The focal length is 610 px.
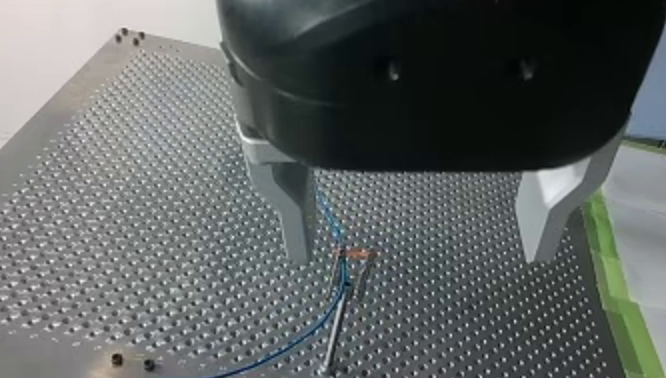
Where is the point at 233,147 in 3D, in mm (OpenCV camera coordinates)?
(-143, -60, 889)

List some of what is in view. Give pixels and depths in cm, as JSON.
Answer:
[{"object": "clip", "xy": [355, 255], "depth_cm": 72.4}, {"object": "thin post", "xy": [335, 325], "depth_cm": 58.1}]

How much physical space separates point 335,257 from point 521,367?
0.250 m

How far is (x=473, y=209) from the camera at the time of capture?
861 mm

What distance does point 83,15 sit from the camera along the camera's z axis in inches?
63.18

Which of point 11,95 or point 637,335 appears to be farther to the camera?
point 11,95

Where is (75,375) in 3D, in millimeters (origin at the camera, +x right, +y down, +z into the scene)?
(-235, 170, 566)

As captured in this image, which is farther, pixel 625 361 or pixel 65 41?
pixel 65 41

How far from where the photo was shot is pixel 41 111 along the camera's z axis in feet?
2.904

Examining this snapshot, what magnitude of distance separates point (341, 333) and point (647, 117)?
2.722 feet

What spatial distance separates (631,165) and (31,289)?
3.061 ft

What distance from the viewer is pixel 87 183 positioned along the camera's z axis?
2.559 ft

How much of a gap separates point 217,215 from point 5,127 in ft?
4.598

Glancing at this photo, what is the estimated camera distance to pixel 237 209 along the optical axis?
0.784m

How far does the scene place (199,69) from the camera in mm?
1054

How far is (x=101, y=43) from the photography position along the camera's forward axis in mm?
1648

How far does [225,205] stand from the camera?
787 mm

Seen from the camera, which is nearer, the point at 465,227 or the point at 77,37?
the point at 465,227
